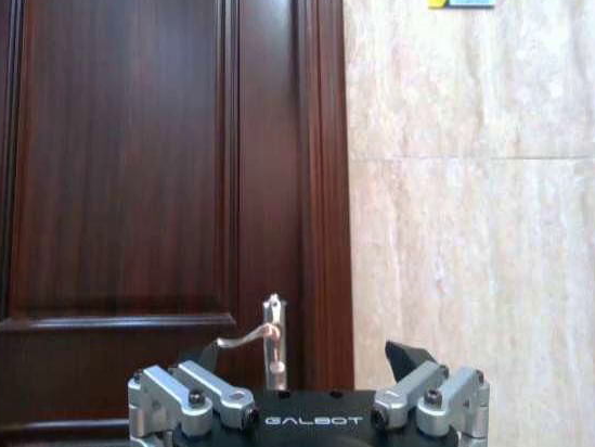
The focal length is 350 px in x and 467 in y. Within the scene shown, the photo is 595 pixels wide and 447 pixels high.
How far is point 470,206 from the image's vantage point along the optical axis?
590 millimetres

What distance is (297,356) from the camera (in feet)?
2.027

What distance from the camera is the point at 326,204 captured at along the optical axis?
1.832 ft

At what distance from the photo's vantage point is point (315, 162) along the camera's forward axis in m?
0.568

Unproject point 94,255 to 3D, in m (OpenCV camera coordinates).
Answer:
(-0.374, 0.044, 0.629)

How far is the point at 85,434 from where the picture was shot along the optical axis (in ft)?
1.931

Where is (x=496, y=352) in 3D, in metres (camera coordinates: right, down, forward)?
(0.315, 0.153, 0.561)

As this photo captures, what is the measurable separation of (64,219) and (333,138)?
19.82 inches

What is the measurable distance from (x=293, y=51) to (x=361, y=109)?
0.617 feet

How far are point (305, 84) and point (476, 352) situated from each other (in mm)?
426

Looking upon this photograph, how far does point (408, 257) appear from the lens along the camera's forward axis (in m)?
0.572

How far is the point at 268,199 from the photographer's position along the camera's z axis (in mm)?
663

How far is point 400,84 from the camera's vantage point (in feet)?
2.001

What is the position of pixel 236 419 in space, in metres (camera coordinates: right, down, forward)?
(-0.021, 0.050, 0.118)

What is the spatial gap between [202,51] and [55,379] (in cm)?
52.7

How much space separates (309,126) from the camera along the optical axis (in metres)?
0.578

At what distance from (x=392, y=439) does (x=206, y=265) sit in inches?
22.04

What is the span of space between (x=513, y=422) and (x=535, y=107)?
0.395 meters
